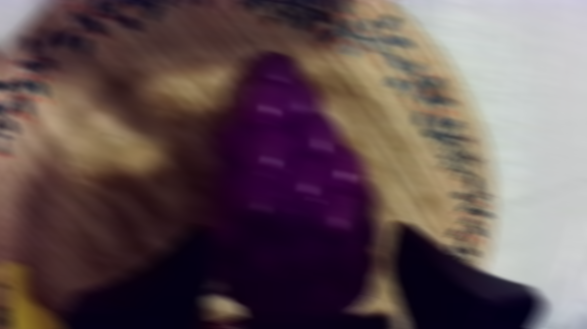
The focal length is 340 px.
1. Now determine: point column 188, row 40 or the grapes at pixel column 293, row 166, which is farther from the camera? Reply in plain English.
The more distant is point column 188, row 40.
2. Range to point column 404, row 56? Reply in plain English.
Looks like 15 centimetres.
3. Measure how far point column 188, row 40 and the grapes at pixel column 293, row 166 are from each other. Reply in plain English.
My estimate is 7 centimetres.
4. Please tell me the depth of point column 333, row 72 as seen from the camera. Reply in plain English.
Approximately 15 centimetres.
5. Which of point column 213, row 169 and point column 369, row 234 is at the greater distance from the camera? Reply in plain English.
I think point column 213, row 169.
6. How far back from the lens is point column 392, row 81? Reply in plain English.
It's roughly 15 centimetres from the lens.
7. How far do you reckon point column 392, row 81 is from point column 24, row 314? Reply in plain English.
Approximately 23 centimetres.
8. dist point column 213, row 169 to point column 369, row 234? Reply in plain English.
Close to 8 centimetres.
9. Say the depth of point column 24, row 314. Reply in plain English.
The camera is 12 centimetres from point column 24, row 314.
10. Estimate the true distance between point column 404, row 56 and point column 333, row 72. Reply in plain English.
Approximately 4 centimetres.
